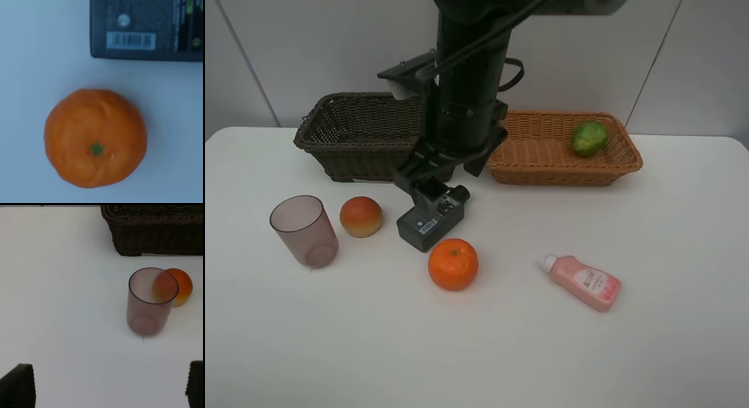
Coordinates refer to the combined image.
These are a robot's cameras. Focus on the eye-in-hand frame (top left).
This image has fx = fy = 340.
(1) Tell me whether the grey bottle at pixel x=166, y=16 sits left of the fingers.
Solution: Nope
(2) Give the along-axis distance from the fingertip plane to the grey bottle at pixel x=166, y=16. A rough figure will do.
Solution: 14 cm
